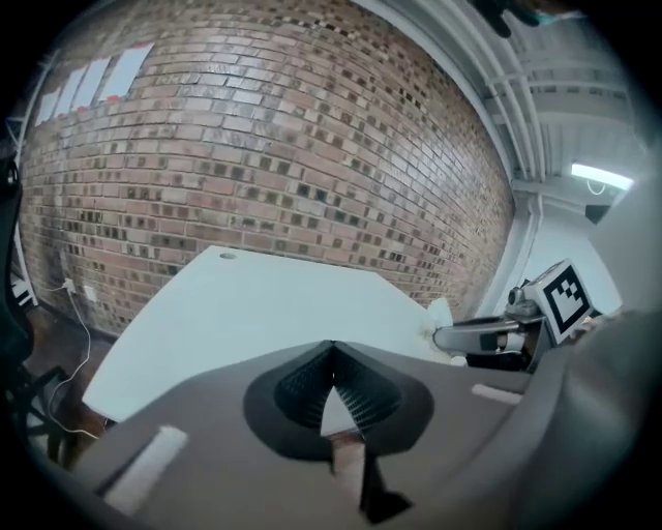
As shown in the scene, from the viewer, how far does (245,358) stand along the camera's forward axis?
186 mm

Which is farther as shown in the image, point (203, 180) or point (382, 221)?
point (382, 221)

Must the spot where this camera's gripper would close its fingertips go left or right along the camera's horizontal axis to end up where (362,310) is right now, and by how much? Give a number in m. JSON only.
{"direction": "right", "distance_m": 0.083}

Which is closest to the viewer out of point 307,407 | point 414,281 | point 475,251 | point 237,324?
point 307,407

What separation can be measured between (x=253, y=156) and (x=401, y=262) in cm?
93.3

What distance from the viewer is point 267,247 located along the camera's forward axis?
2.015 feet

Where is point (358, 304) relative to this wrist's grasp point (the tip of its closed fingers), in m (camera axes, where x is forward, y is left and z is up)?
(0.334, -0.074, -0.064)

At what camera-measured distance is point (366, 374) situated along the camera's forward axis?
6.7 cm

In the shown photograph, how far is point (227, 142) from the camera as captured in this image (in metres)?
0.41

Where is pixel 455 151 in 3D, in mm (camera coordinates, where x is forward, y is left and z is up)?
(775, -885, 801)

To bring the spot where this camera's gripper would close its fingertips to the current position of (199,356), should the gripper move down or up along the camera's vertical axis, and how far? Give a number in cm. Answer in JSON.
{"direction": "down", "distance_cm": 7.1}

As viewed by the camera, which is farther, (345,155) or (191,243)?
(345,155)

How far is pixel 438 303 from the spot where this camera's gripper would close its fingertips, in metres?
0.15

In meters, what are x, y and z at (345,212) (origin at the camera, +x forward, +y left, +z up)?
(0.678, -0.071, 0.235)

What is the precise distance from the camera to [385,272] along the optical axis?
89.6 centimetres

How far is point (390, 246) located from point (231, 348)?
83.9 cm

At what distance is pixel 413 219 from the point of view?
832 millimetres

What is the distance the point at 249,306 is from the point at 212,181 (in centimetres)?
49.7

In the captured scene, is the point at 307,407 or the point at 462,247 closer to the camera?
the point at 307,407

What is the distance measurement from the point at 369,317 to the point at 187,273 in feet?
1.59

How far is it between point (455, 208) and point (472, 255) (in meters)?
0.73

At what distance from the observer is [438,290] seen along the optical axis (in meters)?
1.23

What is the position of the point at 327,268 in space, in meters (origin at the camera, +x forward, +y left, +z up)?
(0.672, 0.013, -0.016)

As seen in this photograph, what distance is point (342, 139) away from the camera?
54.8 centimetres

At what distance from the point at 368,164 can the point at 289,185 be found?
1.227 ft

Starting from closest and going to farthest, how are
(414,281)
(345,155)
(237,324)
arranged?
(237,324) < (345,155) < (414,281)

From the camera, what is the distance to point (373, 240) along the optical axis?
0.79 meters
